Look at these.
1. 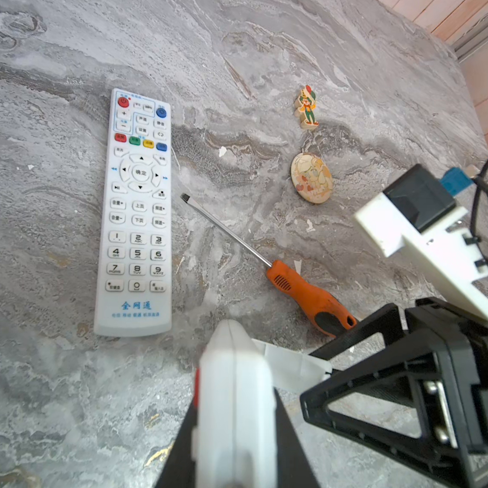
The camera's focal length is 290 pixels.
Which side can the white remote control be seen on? Left
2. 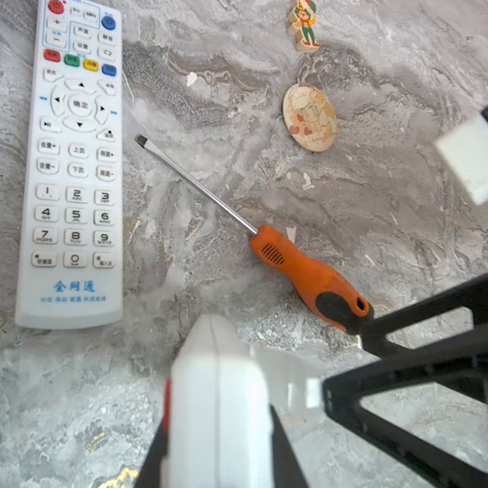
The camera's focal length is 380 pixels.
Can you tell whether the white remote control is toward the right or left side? Left
